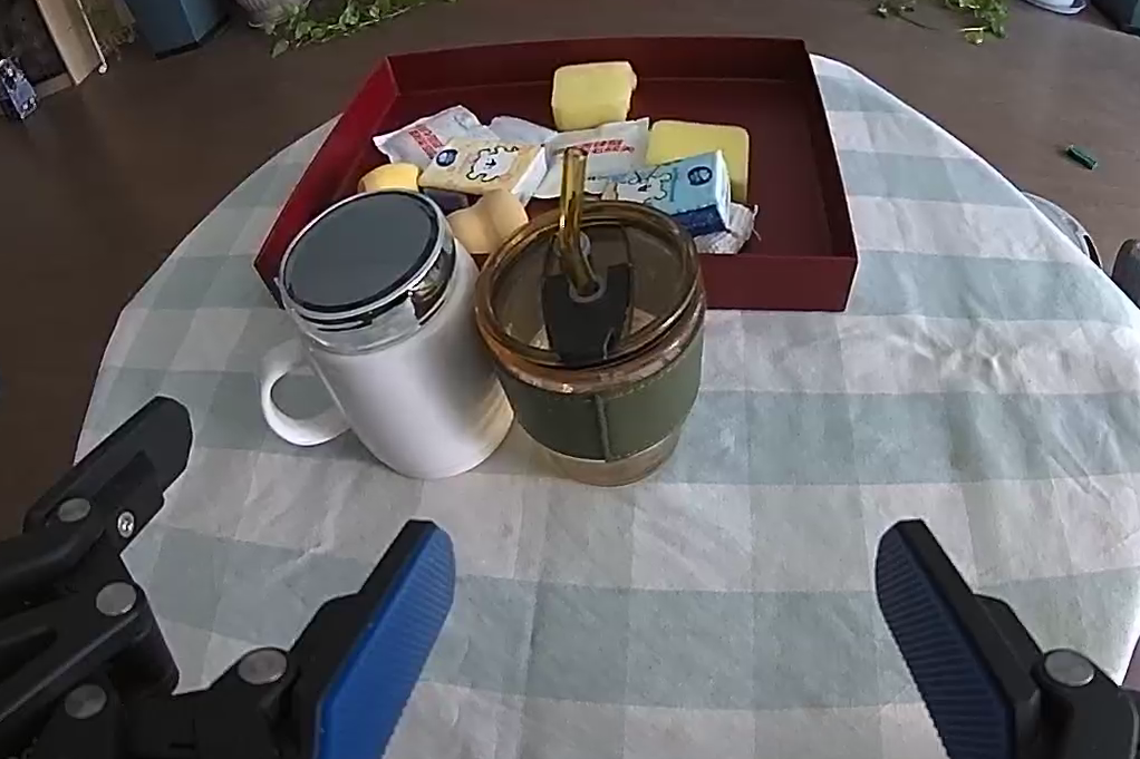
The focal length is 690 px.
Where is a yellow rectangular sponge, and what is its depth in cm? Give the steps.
Position in the image: (589, 93)
Edges: (552, 99), (633, 90)
Span in pixels = √((633 - 552)² + (99 - 90)²) = 81 px
Physical span ≈ 6.0 cm
Depth = focal length · physical span / span in pixels = 690 · 6.0 / 81 = 51.1 cm
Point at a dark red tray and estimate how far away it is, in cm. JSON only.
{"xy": [800, 264], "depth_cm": 34.7}
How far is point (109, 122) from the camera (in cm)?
158.5
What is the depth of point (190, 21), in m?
1.698
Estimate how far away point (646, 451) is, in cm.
29.2
